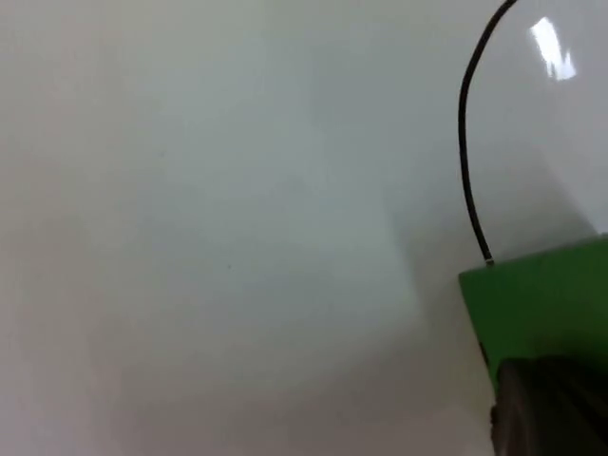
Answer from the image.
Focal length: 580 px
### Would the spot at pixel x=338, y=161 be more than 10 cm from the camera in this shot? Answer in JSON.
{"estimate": true}

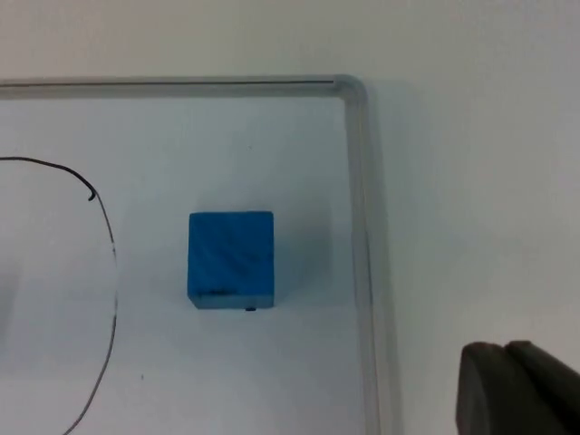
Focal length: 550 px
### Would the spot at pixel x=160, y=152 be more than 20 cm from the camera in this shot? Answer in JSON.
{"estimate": true}

